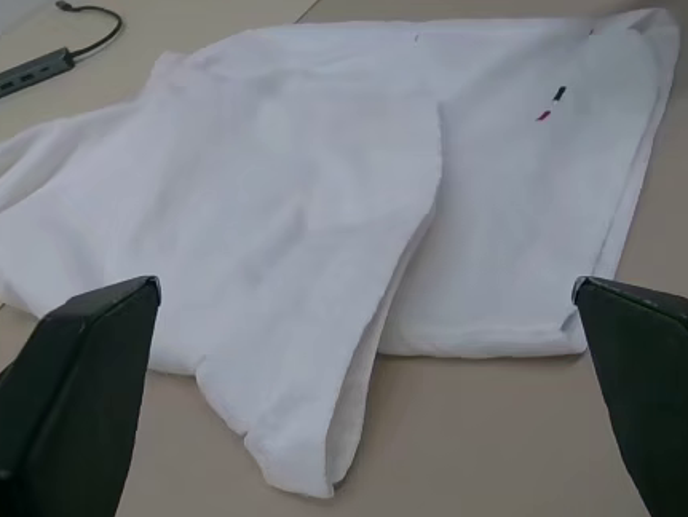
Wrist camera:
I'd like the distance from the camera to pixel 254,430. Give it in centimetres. 22cm
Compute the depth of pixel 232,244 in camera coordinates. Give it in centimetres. 31cm
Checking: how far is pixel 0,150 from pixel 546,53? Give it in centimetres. 34cm
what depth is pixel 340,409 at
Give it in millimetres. 225mm
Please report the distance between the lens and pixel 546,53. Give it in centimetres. 38cm
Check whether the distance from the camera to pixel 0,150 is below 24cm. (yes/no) no
